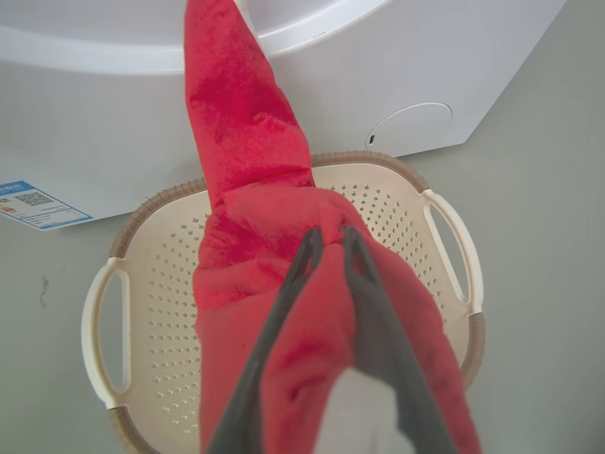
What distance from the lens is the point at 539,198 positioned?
0.435m

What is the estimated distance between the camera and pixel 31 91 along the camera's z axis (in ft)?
0.793

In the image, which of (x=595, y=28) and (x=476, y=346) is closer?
(x=476, y=346)

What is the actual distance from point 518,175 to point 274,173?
437mm

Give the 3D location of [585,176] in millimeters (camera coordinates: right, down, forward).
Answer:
(456, -82, 440)

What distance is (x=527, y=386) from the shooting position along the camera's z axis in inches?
13.82

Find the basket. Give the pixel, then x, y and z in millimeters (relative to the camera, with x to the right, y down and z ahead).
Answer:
[152,302], at (-146, 74, 323)

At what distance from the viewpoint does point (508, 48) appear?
10.89 inches

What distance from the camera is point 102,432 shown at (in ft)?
1.254

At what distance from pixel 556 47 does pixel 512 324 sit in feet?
1.902

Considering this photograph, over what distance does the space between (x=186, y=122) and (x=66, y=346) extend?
1.104 ft

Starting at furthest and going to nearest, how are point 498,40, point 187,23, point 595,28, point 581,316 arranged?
point 595,28 → point 581,316 → point 498,40 → point 187,23

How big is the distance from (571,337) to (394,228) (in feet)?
0.925

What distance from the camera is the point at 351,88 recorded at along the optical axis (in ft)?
0.967

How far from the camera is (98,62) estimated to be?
23.6cm

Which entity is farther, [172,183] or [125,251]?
[172,183]

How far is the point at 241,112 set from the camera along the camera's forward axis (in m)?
0.208

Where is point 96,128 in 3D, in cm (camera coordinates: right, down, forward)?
(-18.1, -8.7, 28.9)
